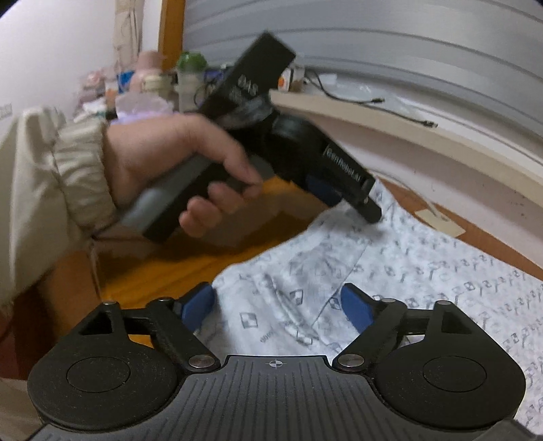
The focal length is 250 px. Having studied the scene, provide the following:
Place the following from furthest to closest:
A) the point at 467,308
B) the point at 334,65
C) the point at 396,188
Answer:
the point at 334,65 → the point at 396,188 → the point at 467,308

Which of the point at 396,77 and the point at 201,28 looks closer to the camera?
the point at 396,77

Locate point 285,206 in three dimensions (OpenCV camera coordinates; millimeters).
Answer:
(12, -23, 292)

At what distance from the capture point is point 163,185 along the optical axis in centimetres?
17.9

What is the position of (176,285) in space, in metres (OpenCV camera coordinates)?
(-0.074, 0.044, 0.181)

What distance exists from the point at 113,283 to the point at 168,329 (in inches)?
5.57

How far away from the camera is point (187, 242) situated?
0.227 meters

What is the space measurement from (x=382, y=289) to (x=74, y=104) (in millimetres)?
1826

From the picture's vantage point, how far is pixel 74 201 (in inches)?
5.64

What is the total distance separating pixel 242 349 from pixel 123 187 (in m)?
0.144

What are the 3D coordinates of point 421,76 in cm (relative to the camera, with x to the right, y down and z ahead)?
(26.9, -27.5, 35.3)

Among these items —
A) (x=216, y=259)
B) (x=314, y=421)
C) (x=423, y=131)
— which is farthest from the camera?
(x=423, y=131)

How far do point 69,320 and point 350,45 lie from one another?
2.052 ft

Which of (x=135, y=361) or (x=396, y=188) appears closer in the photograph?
(x=135, y=361)

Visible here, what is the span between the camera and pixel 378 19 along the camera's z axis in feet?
1.165

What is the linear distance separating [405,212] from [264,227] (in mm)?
153

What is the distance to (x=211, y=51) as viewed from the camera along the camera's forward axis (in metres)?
0.770

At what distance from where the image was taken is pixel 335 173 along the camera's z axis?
17.9 cm

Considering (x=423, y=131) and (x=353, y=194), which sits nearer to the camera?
(x=353, y=194)

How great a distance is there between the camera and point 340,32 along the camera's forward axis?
0.429m

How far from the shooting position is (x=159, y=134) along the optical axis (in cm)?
16.3

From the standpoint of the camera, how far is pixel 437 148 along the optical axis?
0.985 ft

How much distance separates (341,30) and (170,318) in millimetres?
603
